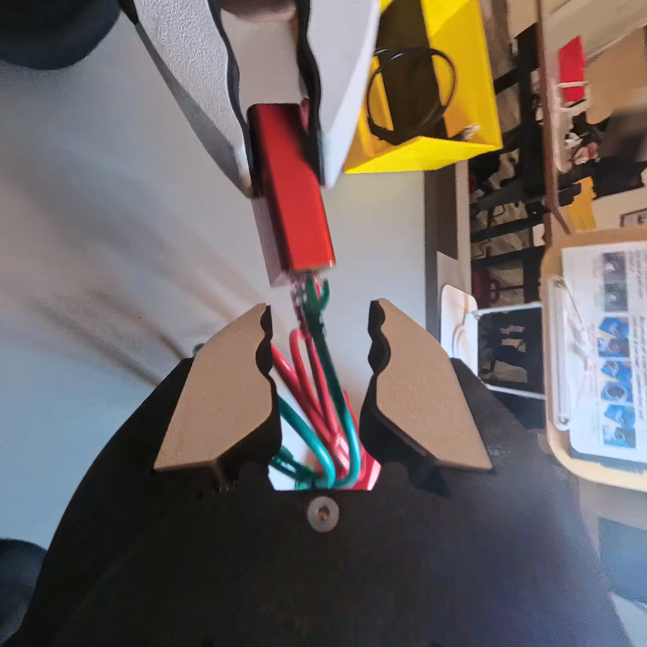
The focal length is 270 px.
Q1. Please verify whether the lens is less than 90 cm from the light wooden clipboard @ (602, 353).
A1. yes

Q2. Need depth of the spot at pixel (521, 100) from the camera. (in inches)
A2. 61.2 in

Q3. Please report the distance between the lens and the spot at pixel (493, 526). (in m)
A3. 0.051 m

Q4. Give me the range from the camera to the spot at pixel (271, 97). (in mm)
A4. 272 mm

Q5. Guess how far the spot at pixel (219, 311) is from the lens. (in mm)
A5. 227 mm

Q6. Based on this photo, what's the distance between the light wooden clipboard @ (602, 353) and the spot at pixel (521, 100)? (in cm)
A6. 192.8 cm

